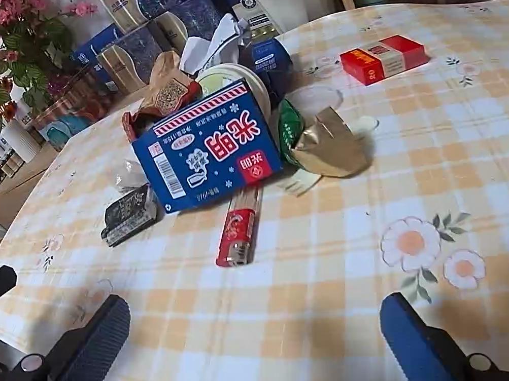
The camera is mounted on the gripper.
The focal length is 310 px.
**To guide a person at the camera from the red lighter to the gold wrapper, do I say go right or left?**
right

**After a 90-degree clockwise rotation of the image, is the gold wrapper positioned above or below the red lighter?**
below

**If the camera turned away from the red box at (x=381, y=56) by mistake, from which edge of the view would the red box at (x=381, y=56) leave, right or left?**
right

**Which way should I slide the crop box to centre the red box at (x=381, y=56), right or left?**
right

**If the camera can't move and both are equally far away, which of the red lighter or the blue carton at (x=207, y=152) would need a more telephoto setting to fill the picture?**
the red lighter

